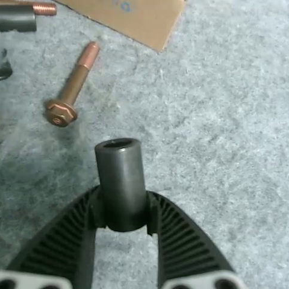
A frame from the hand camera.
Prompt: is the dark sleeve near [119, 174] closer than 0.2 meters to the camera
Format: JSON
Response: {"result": true}

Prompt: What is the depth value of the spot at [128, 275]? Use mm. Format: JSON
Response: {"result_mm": 151}

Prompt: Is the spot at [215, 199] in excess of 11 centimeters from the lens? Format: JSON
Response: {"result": true}

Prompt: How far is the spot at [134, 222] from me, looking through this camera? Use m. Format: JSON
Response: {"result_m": 0.115}

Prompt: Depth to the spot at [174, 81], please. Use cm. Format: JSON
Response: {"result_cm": 21.6}

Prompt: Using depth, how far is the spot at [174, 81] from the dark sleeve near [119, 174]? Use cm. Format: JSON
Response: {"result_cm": 12.8}

